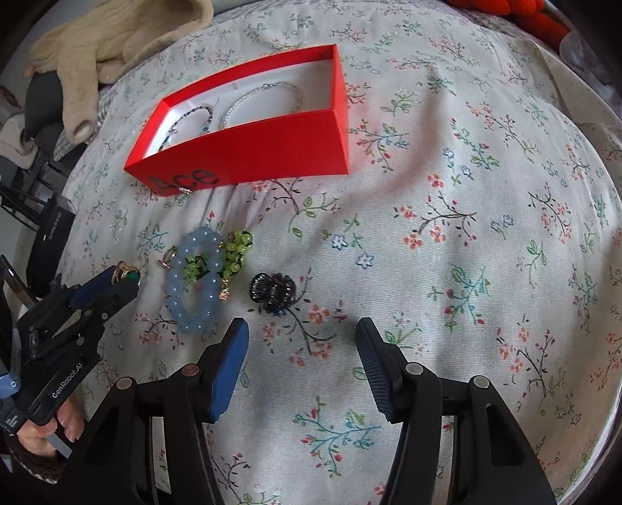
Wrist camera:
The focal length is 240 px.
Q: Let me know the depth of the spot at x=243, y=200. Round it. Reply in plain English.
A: The depth of the spot at x=243, y=200 is 7 in.
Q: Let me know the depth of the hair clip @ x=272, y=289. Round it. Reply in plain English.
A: The depth of the hair clip @ x=272, y=289 is 5 in.
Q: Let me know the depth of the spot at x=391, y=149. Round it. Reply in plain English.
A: The depth of the spot at x=391, y=149 is 6 in.
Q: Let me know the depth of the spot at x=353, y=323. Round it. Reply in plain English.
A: The depth of the spot at x=353, y=323 is 5 in.
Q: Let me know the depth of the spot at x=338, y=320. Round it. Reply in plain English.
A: The depth of the spot at x=338, y=320 is 5 in.
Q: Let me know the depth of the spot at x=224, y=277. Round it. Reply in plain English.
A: The depth of the spot at x=224, y=277 is 6 in.
